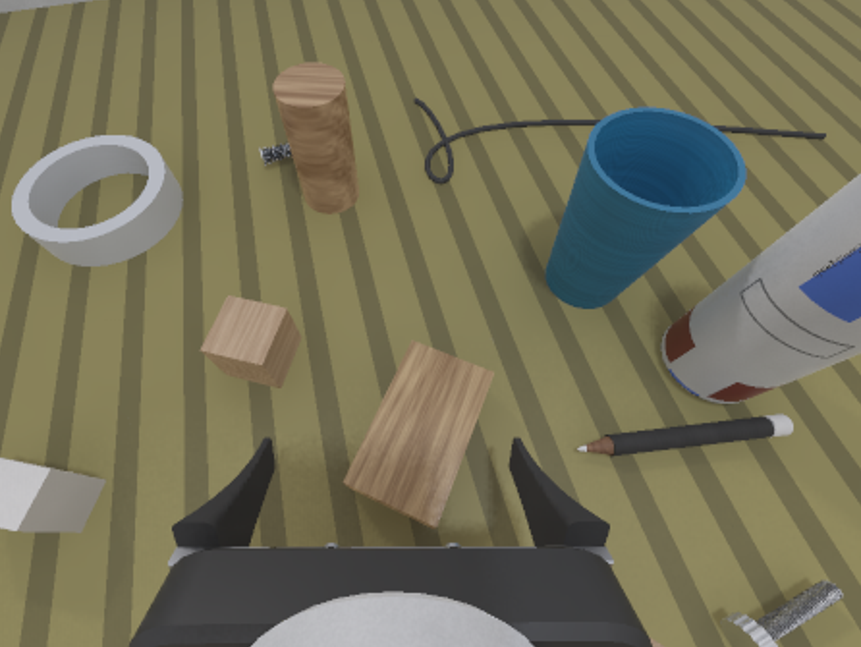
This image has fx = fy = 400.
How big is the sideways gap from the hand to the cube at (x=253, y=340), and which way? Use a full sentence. I need to move sideways to line up with the cube at (x=253, y=340), and the move is 0.069 m to the left.
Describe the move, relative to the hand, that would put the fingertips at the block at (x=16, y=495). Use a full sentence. For the jaws to reach the block at (x=16, y=495), they need to travel 0.158 m to the left, 0.014 m down and 0.009 m back.
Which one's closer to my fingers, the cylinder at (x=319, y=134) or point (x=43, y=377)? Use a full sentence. Among the cylinder at (x=319, y=134) and point (x=43, y=377), the end effector's fingertips are closer to the cylinder at (x=319, y=134).
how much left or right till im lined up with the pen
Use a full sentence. Seen from the wrist camera, the pen is offset from the fingertips by 0.149 m to the right.
